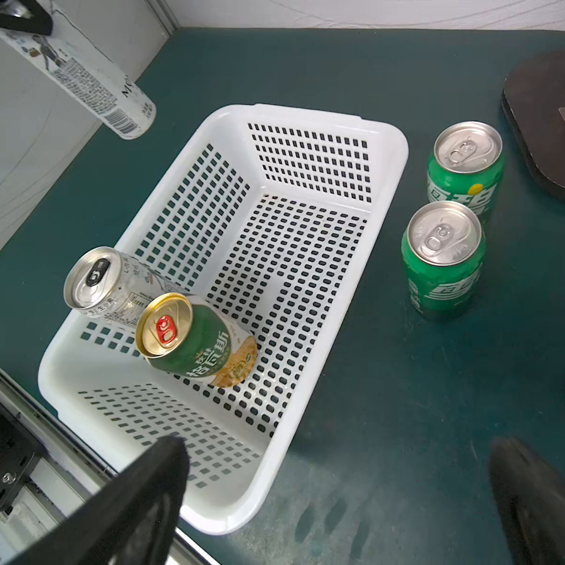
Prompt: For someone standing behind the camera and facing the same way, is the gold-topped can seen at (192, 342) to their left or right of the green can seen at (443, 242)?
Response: left

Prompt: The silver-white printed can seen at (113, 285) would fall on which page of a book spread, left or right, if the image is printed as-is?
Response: left

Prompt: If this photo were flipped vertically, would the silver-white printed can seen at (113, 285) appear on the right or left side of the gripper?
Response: left

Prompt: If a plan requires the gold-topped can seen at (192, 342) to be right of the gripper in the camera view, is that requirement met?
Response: no

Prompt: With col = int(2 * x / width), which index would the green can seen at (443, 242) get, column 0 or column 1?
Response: column 1

